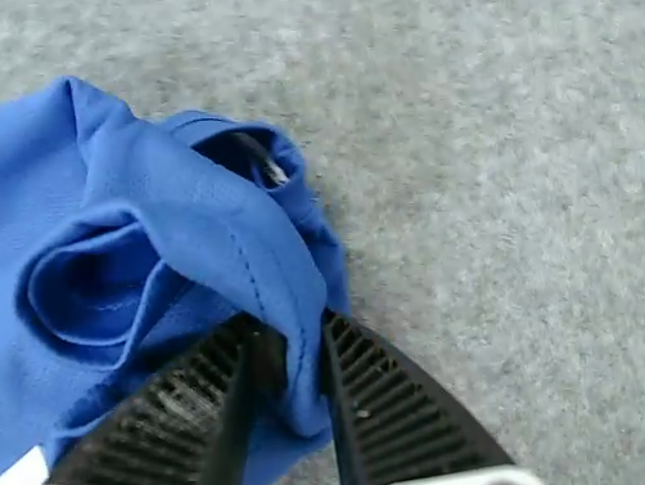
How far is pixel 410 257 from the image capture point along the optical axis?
22.8cm

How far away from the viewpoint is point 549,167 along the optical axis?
24.8cm

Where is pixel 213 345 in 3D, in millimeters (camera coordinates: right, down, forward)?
(-21, 20, 115)

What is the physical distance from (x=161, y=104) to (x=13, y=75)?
0.166 feet

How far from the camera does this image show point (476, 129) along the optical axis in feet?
0.795

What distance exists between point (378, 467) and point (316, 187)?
0.483ft

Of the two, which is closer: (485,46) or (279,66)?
(279,66)

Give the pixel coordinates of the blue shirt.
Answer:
(89, 230)

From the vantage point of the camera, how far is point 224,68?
0.723ft

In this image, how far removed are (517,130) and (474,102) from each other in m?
0.022

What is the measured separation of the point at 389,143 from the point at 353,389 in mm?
146

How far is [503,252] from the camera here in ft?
0.779

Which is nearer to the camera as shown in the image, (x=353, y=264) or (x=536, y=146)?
(x=353, y=264)

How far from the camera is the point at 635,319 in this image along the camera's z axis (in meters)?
0.248

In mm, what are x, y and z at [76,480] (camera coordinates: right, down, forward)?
(-34, 33, 82)

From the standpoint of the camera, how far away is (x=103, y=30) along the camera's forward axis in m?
0.212

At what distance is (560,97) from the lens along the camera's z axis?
0.834 feet
